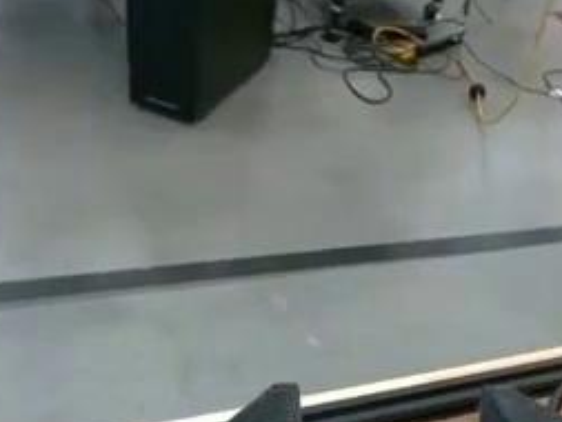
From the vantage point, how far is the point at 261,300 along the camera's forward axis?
1795 millimetres

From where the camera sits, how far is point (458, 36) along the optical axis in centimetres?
324.0

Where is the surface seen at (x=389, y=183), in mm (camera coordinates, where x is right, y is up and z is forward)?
(350, 85, 2308)

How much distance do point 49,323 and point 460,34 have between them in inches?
91.77

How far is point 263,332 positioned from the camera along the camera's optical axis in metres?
1.704

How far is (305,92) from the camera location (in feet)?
9.036

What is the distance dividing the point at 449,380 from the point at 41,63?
2.507 metres

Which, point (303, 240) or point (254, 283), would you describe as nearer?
point (254, 283)

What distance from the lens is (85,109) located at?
8.126ft

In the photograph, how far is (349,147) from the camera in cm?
246.3

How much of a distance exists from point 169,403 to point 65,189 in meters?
0.850

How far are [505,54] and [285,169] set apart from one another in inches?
57.58

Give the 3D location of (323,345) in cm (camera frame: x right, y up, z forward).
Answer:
(10.1, -32.0, 168.5)

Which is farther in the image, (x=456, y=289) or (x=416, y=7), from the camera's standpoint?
(x=416, y=7)

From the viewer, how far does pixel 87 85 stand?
8.594ft

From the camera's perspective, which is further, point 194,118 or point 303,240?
point 194,118

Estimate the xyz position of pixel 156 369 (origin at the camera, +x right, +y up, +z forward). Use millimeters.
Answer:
(-272, -351, 1574)

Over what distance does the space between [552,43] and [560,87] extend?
1.492 ft

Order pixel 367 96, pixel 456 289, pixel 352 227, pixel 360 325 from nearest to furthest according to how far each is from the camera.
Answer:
pixel 360 325
pixel 456 289
pixel 352 227
pixel 367 96

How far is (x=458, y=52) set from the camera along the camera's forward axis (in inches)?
125.42

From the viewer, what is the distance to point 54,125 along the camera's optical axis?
2.380m

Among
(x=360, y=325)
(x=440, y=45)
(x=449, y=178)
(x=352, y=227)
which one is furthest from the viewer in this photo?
(x=440, y=45)

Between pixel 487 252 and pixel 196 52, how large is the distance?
108.0 cm
